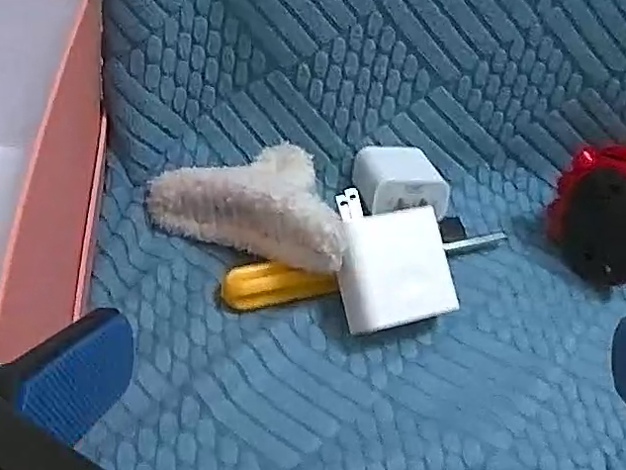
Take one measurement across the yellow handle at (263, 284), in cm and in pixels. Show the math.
True size ~ 5.2 cm
Opposite edges: (219, 292), (325, 273)
Apparent size = sqrt((325 - 219)**2 + (292 - 273)**2) = 108 px
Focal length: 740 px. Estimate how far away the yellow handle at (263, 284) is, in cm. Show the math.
Depth = focal length * true size / apparent size = 740 * 5.2 / 108 = 35.6 cm
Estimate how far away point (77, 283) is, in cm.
29.1
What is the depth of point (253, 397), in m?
0.309
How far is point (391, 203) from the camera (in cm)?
39.7
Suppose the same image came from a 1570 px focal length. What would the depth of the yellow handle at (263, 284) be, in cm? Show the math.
Depth = focal length * true size / apparent size = 1570 * 5.2 / 108 = 75.6 cm
